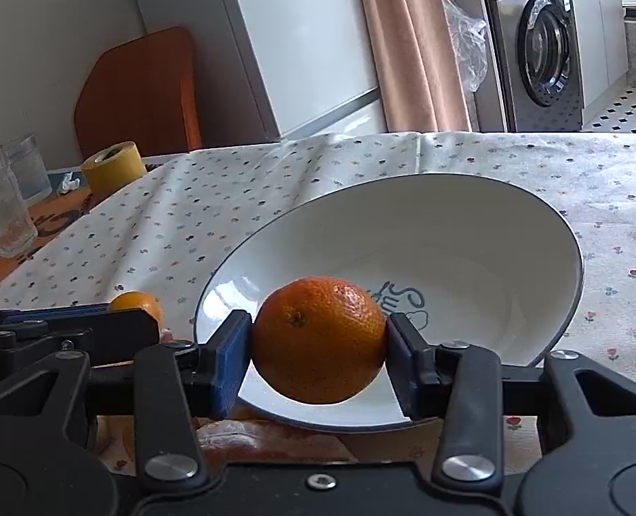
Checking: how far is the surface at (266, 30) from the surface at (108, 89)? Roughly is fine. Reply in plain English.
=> The actual distance between the surface at (266, 30) and the surface at (108, 89) is close to 51cm.
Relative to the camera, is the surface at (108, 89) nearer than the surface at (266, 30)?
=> No.
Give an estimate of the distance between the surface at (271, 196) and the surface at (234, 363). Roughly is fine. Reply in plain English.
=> In the real scene, the surface at (271, 196) and the surface at (234, 363) are separated by 36cm, point to point.
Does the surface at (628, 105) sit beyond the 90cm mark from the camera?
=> Yes.
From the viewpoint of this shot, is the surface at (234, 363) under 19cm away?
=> Yes.
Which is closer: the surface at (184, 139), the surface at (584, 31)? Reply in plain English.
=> Of the two, the surface at (184, 139) and the surface at (584, 31), the one nearest the camera is the surface at (184, 139).
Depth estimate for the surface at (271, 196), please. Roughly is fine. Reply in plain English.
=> In this image, the depth of the surface at (271, 196) is roughly 46cm.
